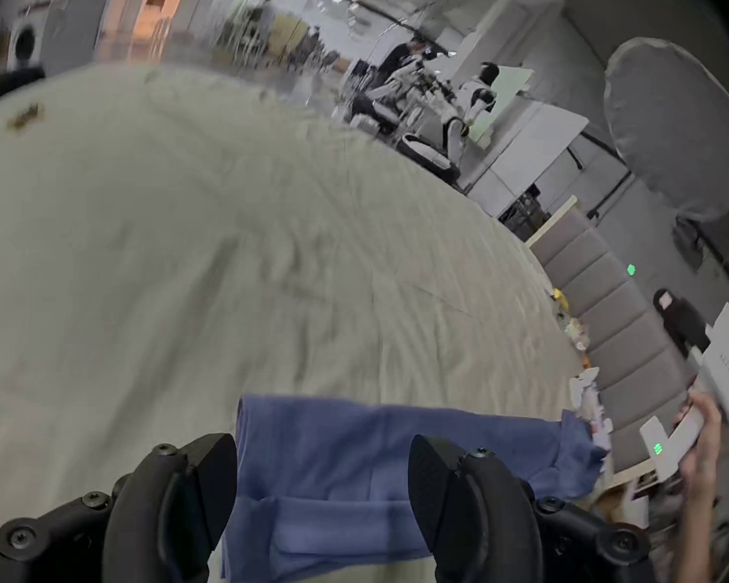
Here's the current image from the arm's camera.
Find which of point x=400, y=96 and point x=126, y=141 lies farther from the camera.
A. point x=126, y=141 B. point x=400, y=96
=> B
what depth is point x=489, y=315 at
A. 160 cm B. 289 cm C. 49 cm D. 89 cm
=> C
am i right that point x=228, y=215 is further from camera than point x=209, y=501
A. No B. Yes
=> B
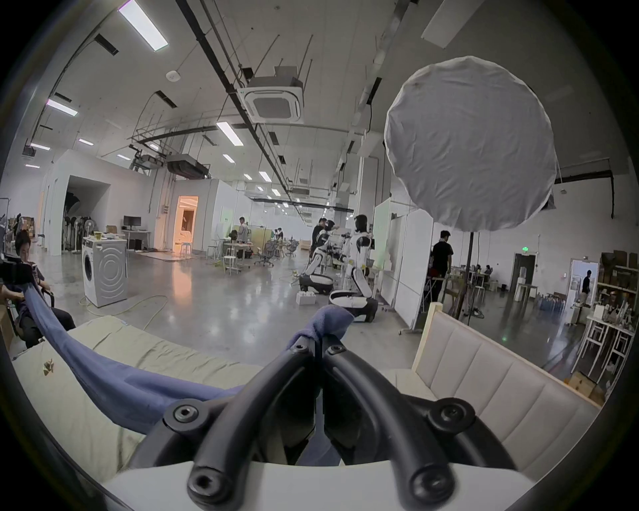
Find which of point x=250, y=294 and point x=226, y=371 lies farther from the camera.
A. point x=226, y=371 B. point x=250, y=294
=> B
what depth is point x=318, y=289 at
A. 163 cm B. 377 cm C. 107 cm D. 248 cm
=> B
am i right that point x=306, y=234 is further from camera than point x=339, y=132
A. No B. Yes
=> B
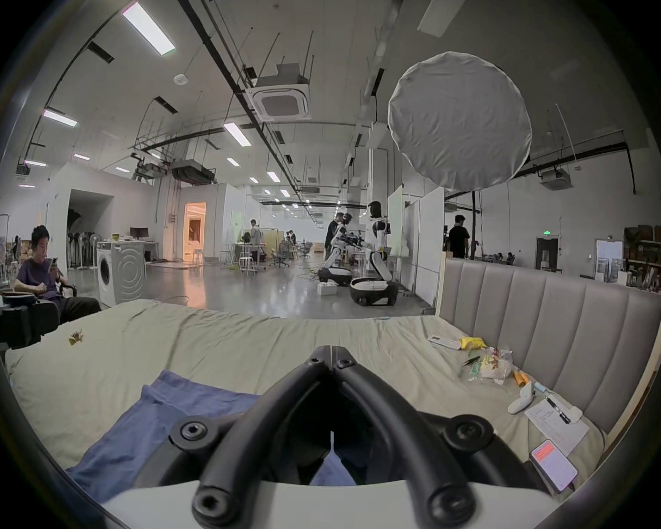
Find which of point x=241, y=177 and point x=237, y=376 lies farther from the camera.
A. point x=237, y=376 B. point x=241, y=177
=> B
what depth is point x=391, y=355 at
A. 12 cm B. 21 cm C. 37 cm D. 66 cm
=> D
am i right that point x=420, y=285 is further from camera than point x=319, y=312
A. No B. Yes
=> B
